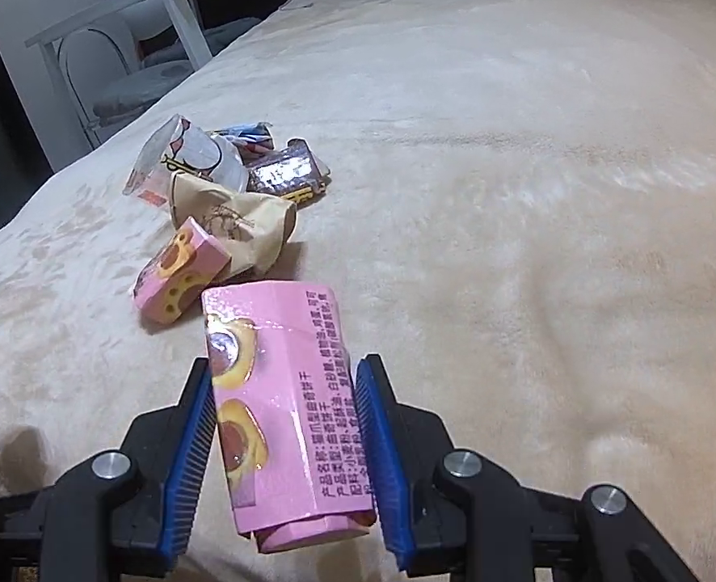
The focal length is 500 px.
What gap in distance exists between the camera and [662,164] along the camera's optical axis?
0.300 meters

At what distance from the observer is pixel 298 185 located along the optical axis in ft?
1.210

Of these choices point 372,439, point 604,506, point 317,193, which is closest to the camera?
point 604,506

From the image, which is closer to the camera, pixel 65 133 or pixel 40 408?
pixel 40 408

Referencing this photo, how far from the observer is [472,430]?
20.9 centimetres

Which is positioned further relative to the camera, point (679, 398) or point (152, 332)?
point (152, 332)

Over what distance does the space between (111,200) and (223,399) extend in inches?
17.23

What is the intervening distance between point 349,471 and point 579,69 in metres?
0.507

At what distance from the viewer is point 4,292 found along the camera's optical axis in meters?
0.361

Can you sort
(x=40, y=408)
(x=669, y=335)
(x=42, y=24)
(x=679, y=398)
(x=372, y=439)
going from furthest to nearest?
1. (x=42, y=24)
2. (x=40, y=408)
3. (x=669, y=335)
4. (x=679, y=398)
5. (x=372, y=439)

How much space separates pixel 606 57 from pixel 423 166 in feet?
1.005

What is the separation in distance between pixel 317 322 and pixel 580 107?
1.256 ft

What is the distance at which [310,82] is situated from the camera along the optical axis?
60.3cm

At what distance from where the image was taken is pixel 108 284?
338 mm

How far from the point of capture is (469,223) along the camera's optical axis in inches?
12.01

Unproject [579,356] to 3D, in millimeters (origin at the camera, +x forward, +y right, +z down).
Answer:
(219, 107, 32)

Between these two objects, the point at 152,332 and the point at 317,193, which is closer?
the point at 152,332

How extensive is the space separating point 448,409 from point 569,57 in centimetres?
46.3

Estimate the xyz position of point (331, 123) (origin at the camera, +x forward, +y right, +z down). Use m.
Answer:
(0.464, -0.023, -0.163)

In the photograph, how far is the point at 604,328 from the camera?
0.226 metres

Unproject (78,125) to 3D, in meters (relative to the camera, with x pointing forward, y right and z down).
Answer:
(1.360, -0.895, -0.532)

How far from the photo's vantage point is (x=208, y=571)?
20.6 cm
